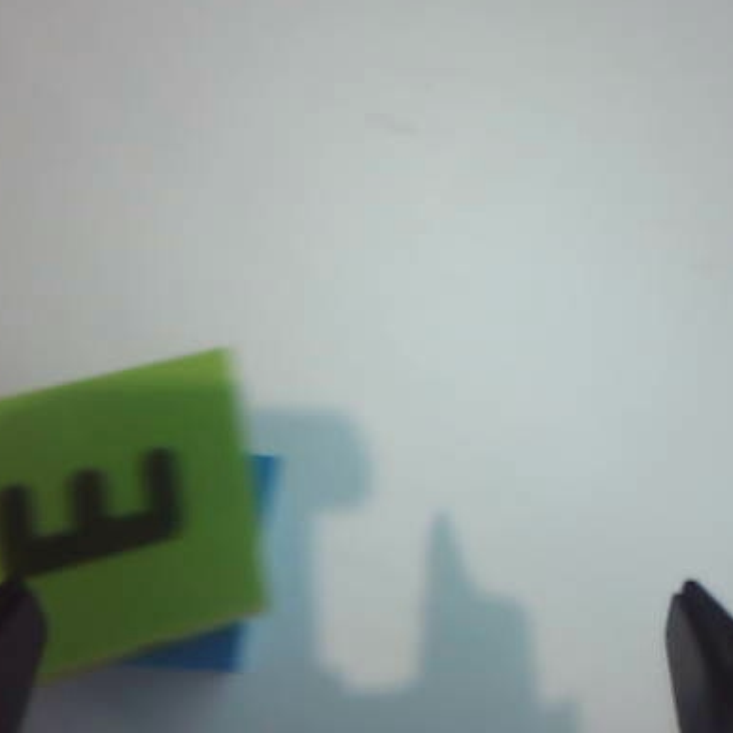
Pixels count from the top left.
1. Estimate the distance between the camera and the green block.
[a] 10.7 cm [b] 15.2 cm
[b] 15.2 cm
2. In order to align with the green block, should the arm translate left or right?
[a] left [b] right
[a] left
